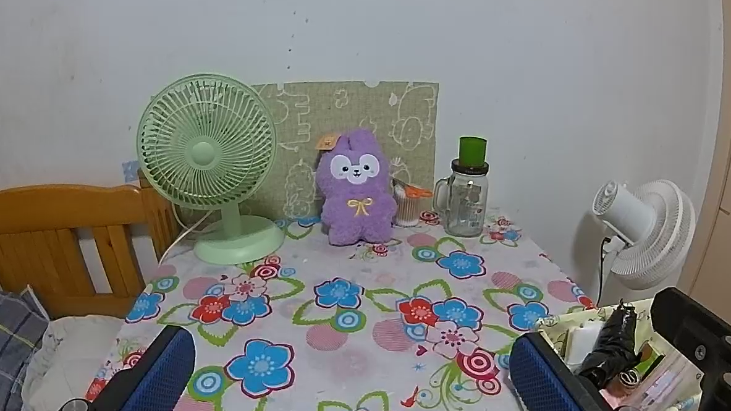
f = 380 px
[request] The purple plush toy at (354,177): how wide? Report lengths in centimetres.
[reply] approx. 12.8 cm
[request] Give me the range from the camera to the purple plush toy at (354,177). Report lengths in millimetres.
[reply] approx. 696 mm
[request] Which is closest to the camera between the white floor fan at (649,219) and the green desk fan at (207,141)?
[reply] the green desk fan
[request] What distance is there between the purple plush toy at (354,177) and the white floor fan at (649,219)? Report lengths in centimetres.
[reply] approx. 71.7 cm
